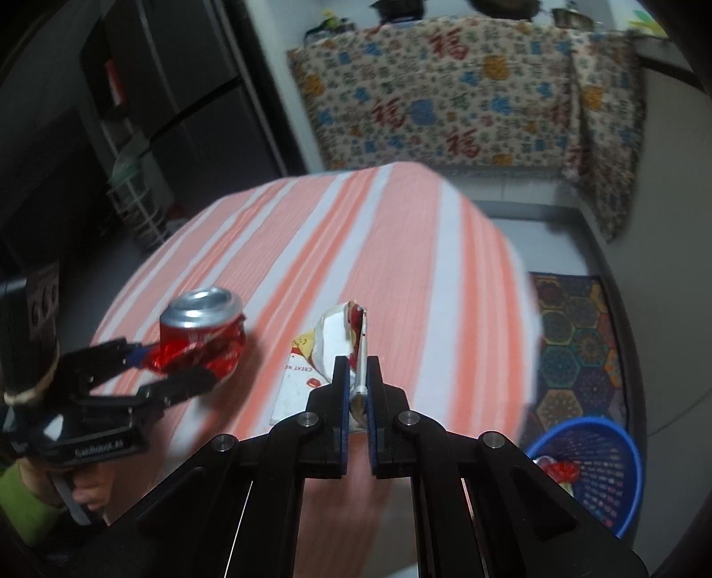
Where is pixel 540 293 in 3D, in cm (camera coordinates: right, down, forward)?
(58.5, -0.4, 71.4)

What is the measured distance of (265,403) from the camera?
0.644 feet

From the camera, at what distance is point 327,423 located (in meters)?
0.079

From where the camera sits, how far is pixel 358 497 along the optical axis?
134 mm

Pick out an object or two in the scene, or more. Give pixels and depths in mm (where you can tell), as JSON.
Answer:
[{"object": "blue plastic basket", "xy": [596, 471]}, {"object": "patterned mat", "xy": [579, 343], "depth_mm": 563}]

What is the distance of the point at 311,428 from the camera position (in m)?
0.072

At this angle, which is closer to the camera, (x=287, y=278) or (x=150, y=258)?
(x=287, y=278)

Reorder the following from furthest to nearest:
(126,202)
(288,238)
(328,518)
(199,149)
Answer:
1. (126,202)
2. (199,149)
3. (288,238)
4. (328,518)

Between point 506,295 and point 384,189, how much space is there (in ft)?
0.811

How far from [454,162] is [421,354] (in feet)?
2.905

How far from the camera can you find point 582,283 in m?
0.679

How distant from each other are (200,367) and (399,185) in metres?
0.347

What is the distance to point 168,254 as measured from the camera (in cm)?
45.4

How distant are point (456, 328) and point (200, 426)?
228 millimetres

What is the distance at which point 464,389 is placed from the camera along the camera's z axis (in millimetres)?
164

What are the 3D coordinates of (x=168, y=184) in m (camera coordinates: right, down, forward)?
(-1.124, -0.673, 1.310)

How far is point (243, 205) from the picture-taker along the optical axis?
498mm

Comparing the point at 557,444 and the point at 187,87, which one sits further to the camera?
the point at 187,87
